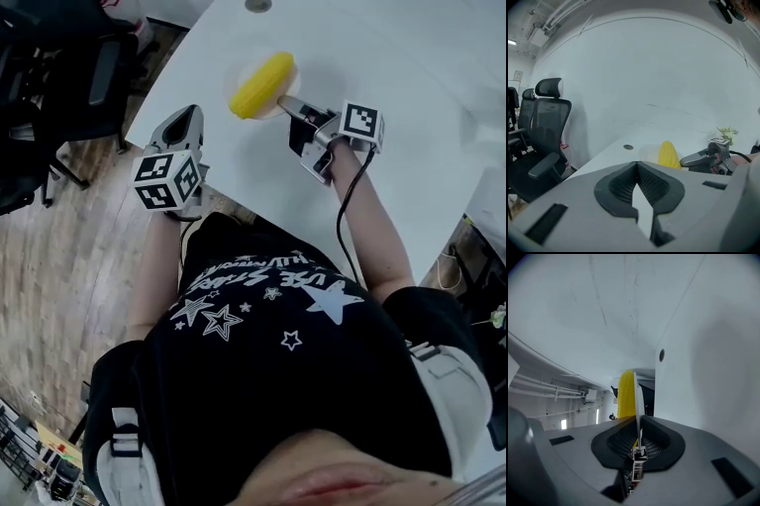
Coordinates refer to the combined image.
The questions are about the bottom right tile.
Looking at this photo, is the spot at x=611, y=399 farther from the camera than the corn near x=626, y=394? yep
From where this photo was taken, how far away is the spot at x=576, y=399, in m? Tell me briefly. In this image, the depth of the spot at x=576, y=399 is roughly 3.039m.
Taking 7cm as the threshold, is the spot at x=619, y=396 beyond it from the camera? yep
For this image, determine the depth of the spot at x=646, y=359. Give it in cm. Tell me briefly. Measured from the camera, the spot at x=646, y=359 is 65.7cm away.
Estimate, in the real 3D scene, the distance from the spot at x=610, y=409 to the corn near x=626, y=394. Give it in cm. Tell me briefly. The vector from the spot at x=610, y=409 to the corn near x=626, y=394 has a length of 573.1cm.
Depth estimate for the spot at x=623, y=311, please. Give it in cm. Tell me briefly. The camera is separated from the spot at x=623, y=311 by 25.4cm.
